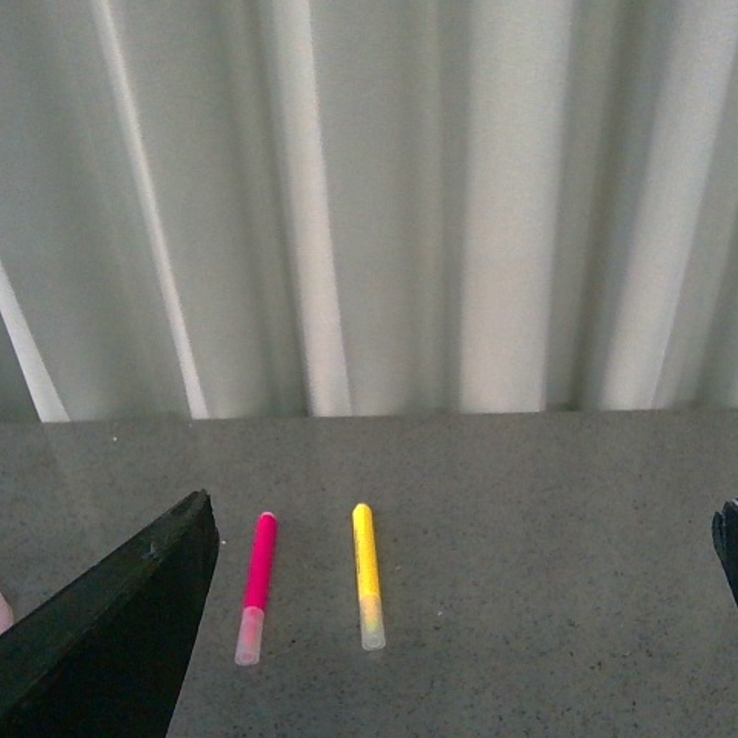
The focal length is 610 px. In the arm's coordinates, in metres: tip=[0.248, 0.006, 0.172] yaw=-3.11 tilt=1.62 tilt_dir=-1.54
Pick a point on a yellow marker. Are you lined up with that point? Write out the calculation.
Yellow marker: at (368, 577)
Where the gripper would land if lowered vertically: below the image
Gap right in the image: about -0.044 m
Gap up in the image: about 0.256 m
Image right, in the arm's axes = (cos(yaw), sin(yaw)) = (cos(-3.11), sin(-3.11)) = (-1.000, -0.032)
Image up, in the arm's axes = (-sin(yaw), cos(yaw)) = (0.032, -1.000)
Move = gap right * image right + gap up * image up = -0.044 * (-1.000, -0.032) + 0.256 * (0.032, -1.000) = (0.052, -0.255) m
Target = tip + move = (0.248, 0.006) + (0.052, -0.255) = (0.300, -0.249) m
Distance to move = sqrt(0.052^2 + (-0.255)^2) = 0.260 m
Lined up (within 0.02 m)? 0.260 >= 0.02, so no
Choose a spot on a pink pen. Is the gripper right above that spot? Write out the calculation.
Pink pen: at (262, 557)
Where the gripper would land if lowered vertically: below the image
Gap right in the image: about -0.126 m
Gap up in the image: about 0.275 m
Image right, in the arm's axes = (cos(yaw), sin(yaw)) = (cos(-3.11), sin(-3.11)) = (-1.000, -0.032)
Image up, in the arm's axes = (-sin(yaw), cos(yaw)) = (0.032, -1.000)
Move = gap right * image right + gap up * image up = -0.126 * (-1.000, -0.032) + 0.275 * (0.032, -1.000) = (0.135, -0.271) m
Target = tip + move = (0.248, 0.006) + (0.135, -0.271) = (0.383, -0.265) m
Distance to move = sqrt(0.135^2 + (-0.271)^2) = 0.303 m
Lined up (within 0.02 m)? 0.303 >= 0.02, so no
